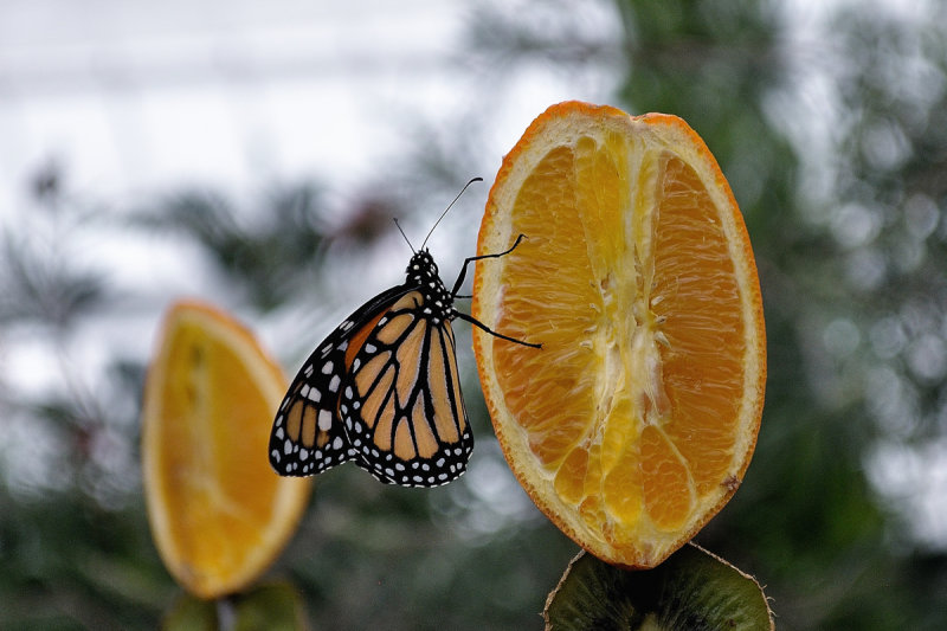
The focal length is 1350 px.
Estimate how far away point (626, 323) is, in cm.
20.5
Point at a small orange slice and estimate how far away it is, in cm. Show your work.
Pixel: (622, 329)
Endpoints: (593, 105), (643, 564)
Size in pixels = √((643 - 593)² + (564 - 105)²) = 462 px
Physical size ≈ 7.2 cm
Depth = focal length × physical size / size in pixels = 1350 × 7.2 / 462 = 21.0 cm
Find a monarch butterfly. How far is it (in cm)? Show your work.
Pixel: (385, 386)
Endpoints: (314, 474), (480, 178)
Size in pixels = √((480 - 314)² + (474 - 178)²) = 339 px
Physical size ≈ 7.1 cm
Depth = focal length × physical size / size in pixels = 1350 × 7.1 / 339 = 28.3 cm
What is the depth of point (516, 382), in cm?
21.6
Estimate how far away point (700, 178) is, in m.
0.208
